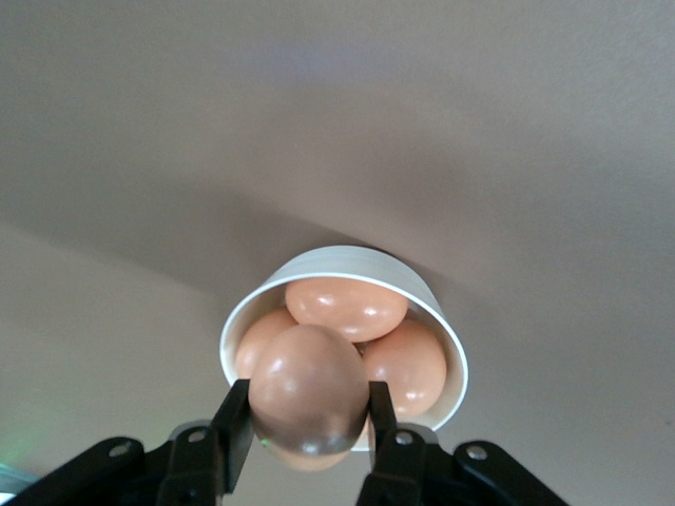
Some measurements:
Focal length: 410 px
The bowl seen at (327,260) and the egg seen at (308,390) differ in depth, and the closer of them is the egg.
